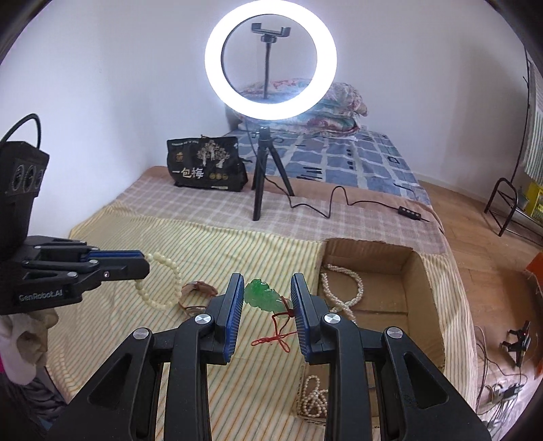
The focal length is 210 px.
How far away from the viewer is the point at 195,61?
0.696 meters

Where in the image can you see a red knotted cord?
[277,334]

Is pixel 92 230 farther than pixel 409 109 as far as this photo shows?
No

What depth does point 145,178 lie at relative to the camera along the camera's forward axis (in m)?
0.641

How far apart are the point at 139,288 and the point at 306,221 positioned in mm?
358

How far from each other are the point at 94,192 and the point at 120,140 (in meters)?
0.188

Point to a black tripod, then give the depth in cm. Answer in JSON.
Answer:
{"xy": [260, 176], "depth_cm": 44.1}

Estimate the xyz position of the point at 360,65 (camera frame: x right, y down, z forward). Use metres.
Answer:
(0.648, -1.118, 1.026)

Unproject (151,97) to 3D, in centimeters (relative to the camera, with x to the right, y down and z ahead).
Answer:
(-42.2, -46.7, 57.1)

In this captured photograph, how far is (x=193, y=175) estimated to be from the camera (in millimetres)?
551

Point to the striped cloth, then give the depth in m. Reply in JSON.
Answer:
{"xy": [135, 321], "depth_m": 0.259}

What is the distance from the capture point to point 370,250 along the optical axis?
0.304 meters

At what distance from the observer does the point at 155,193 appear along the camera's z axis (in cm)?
55.9

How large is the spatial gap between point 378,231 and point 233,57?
125.1 cm

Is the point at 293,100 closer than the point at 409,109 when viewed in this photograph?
Yes

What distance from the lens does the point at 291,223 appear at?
1.452ft

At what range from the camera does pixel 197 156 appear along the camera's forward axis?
20.79 inches

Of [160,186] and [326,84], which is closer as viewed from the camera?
[326,84]

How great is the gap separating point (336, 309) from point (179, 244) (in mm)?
313

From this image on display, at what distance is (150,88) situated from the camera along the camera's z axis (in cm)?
54.9
